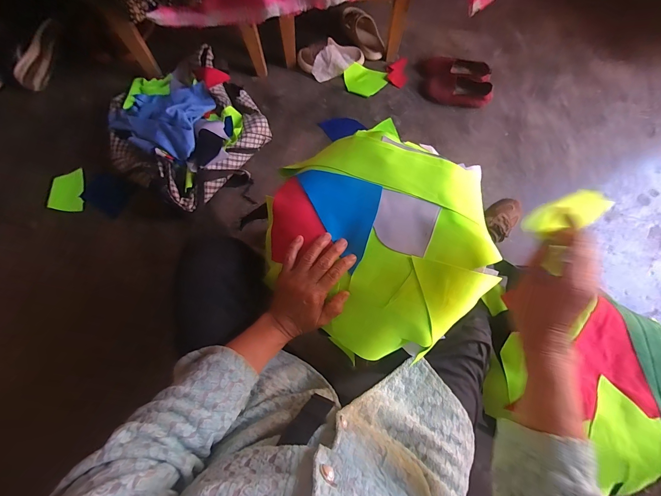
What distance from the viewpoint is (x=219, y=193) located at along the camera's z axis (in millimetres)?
891

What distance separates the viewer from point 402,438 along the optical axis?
42.5 centimetres

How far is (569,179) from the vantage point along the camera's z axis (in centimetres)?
98.0

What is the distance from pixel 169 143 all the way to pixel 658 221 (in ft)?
5.129

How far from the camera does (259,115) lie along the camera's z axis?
91.6 cm

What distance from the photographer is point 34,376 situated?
87.0 cm

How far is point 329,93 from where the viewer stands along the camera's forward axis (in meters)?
1.006

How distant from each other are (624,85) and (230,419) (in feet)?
5.295

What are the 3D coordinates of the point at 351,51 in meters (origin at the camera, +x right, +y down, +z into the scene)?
(0.071, -0.665, 0.995)

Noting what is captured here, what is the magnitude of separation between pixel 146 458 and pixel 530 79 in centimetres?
141.6

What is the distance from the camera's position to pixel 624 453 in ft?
1.643

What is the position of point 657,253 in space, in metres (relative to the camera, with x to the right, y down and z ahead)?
(1.070, 0.016, 0.959)

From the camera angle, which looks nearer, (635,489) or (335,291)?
(335,291)

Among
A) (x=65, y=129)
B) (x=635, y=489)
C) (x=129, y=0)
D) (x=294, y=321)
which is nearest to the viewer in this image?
(x=294, y=321)

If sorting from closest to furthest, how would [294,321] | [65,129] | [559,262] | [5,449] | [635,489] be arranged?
[559,262]
[294,321]
[635,489]
[5,449]
[65,129]

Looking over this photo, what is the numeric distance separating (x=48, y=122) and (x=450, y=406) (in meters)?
1.388

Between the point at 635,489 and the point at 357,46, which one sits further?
the point at 357,46

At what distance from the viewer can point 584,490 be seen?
0.895ft

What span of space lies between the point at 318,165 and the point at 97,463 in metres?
0.428

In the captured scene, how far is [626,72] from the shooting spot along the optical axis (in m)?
1.093

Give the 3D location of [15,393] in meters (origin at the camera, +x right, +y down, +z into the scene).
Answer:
(-0.911, 0.419, 0.848)

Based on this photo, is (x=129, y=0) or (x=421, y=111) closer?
(x=129, y=0)

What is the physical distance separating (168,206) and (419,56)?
3.222 ft
